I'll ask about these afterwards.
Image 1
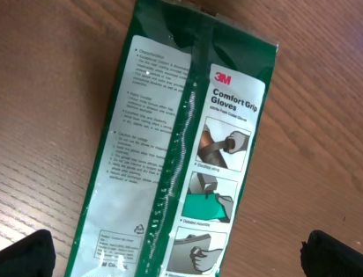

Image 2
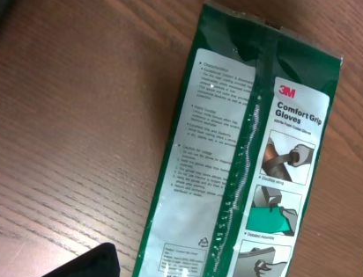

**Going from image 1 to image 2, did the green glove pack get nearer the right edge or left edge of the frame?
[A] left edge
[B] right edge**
[B] right edge

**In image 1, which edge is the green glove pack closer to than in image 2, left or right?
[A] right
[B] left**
[B] left

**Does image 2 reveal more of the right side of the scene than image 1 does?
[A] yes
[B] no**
[B] no

